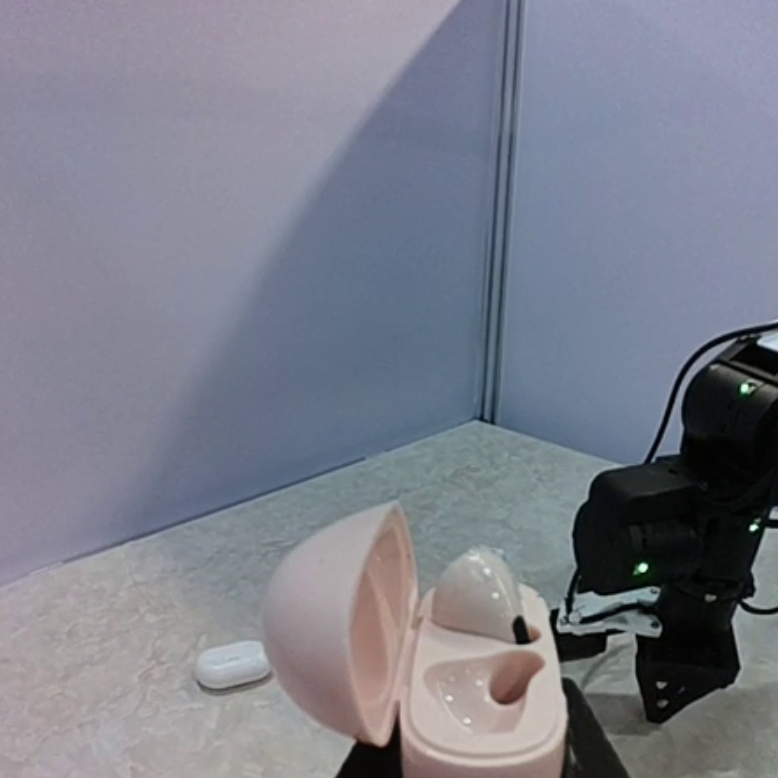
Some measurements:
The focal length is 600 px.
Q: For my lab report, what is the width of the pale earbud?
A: 12 mm
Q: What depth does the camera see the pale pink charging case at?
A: 67 mm
